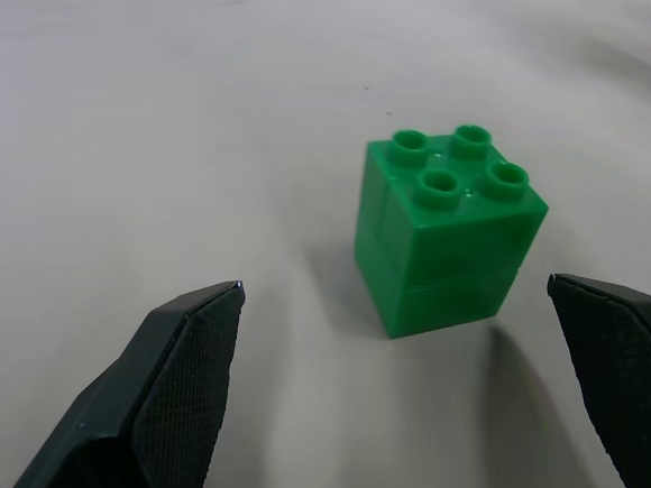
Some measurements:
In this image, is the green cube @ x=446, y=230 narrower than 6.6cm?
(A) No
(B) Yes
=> B
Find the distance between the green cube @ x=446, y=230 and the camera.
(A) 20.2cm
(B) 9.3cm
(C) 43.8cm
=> B
